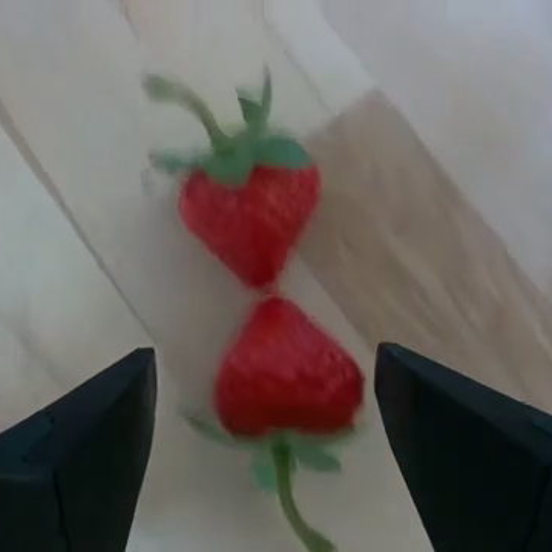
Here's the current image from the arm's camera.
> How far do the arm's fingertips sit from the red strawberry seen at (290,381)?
0.5 inches
